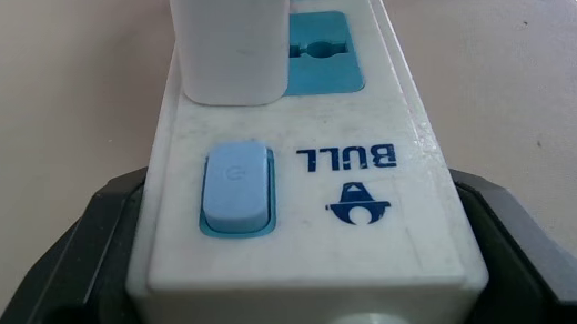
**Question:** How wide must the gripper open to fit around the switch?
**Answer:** 1.1 cm

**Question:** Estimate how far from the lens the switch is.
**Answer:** 7.4 cm

